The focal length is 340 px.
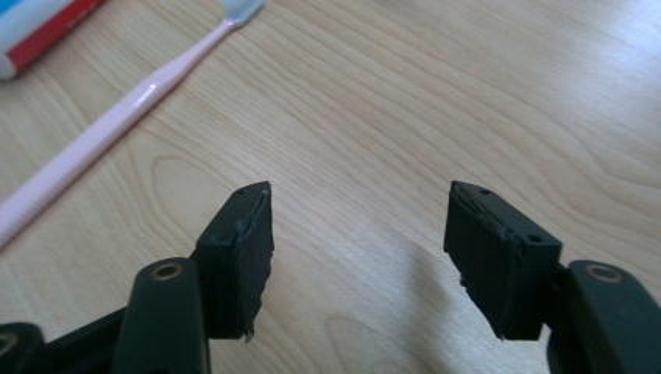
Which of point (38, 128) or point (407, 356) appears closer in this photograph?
point (407, 356)

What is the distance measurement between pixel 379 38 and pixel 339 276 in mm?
131

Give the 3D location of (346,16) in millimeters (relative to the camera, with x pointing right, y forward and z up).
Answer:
(10, 193, 98)

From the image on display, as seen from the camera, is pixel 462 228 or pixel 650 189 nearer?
pixel 462 228

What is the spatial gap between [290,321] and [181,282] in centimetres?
6.1

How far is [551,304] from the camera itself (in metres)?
0.07

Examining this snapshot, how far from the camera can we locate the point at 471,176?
0.459 feet

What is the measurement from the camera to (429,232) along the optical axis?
128 mm

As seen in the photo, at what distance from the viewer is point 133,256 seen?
0.414 feet

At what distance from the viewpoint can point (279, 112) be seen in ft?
0.52

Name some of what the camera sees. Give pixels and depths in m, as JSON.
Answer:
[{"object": "toothbrush", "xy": [117, 117], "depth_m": 0.152}]

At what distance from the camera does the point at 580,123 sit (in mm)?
152

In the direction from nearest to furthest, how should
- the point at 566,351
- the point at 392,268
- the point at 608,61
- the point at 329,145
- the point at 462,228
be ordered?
the point at 566,351 < the point at 462,228 < the point at 392,268 < the point at 329,145 < the point at 608,61

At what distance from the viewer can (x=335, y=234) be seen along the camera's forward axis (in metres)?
0.13

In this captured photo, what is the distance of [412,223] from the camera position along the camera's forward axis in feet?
0.43

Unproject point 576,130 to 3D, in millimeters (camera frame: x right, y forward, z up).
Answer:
(111, 150, 26)

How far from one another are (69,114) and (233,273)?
15.1 cm
